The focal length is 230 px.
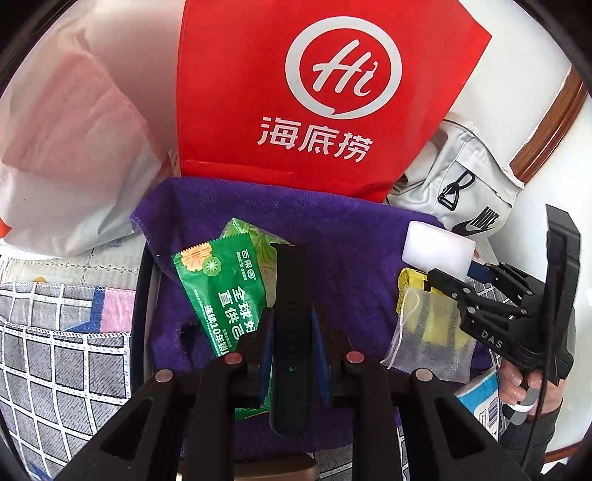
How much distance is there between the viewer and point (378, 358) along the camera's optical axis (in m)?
0.177

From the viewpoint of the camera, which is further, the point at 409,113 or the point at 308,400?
the point at 409,113

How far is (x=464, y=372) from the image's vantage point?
6.14 inches

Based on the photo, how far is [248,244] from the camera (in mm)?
144

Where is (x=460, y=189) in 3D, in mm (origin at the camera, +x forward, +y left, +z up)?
(234, -224, 91)

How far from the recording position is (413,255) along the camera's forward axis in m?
0.234

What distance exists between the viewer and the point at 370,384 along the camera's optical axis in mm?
61

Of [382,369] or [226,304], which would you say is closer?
[382,369]

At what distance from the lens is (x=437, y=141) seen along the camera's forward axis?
0.674 ft

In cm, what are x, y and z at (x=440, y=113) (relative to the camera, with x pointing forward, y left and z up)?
(14.2, -13.4, 13.0)

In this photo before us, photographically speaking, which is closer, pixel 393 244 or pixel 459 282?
pixel 459 282

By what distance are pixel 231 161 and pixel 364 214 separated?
0.145 m

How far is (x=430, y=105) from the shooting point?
136 millimetres

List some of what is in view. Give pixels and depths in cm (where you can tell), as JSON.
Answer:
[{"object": "green snack packet", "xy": [222, 289], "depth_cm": 13.6}, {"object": "black strap", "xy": [291, 296], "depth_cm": 12.3}, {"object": "sponge", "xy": [439, 248], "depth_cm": 20.5}, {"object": "purple towel", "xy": [333, 237], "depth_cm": 22.6}, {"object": "red paper bag", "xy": [315, 93], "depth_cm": 12.8}, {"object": "blue-and-white pack", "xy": [481, 400]}]

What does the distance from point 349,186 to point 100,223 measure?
0.229 m

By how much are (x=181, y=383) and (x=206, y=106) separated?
166mm

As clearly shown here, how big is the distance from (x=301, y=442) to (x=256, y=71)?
0.259 metres

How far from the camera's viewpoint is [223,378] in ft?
0.211
